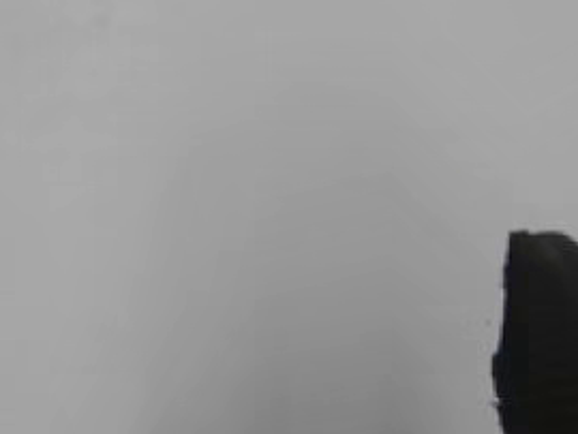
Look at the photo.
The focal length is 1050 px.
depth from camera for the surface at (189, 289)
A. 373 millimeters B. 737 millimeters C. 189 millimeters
A. 373 millimeters
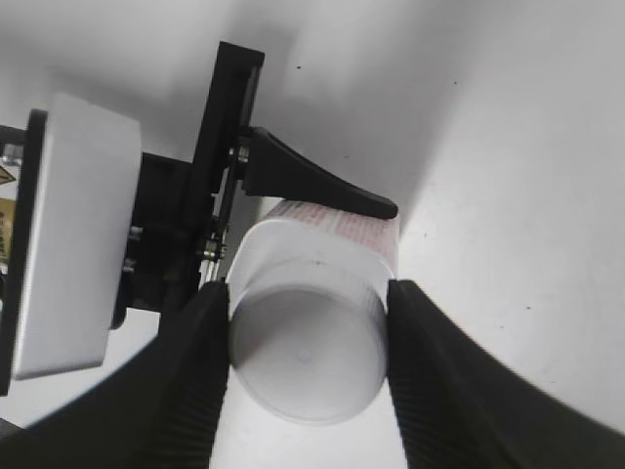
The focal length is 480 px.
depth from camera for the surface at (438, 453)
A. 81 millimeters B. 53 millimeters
A. 81 millimeters
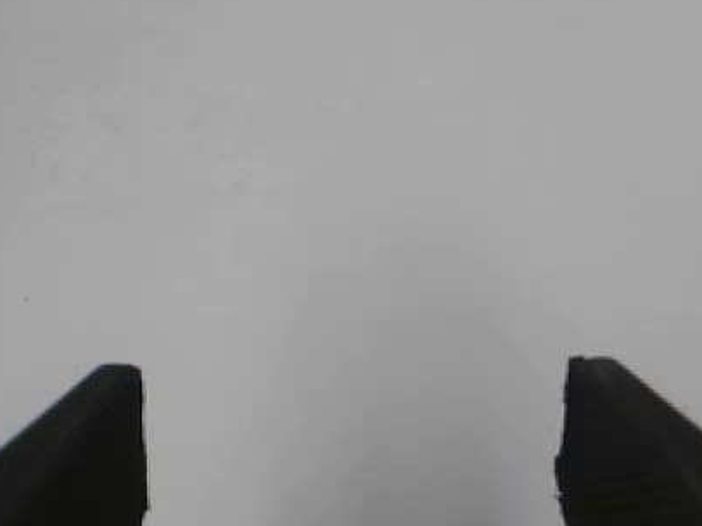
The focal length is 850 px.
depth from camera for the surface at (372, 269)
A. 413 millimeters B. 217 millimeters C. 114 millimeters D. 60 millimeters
A. 413 millimeters
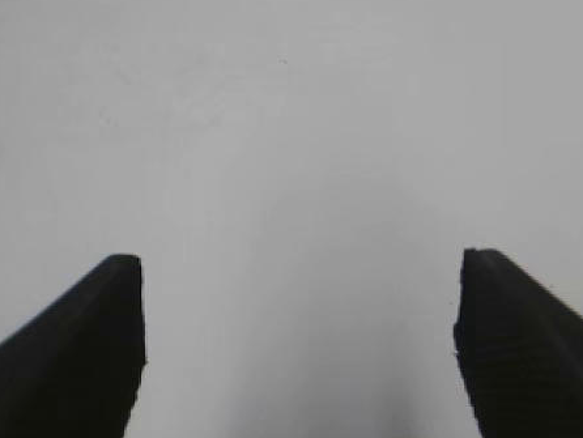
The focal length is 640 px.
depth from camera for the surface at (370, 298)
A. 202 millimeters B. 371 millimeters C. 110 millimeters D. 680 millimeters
B. 371 millimeters
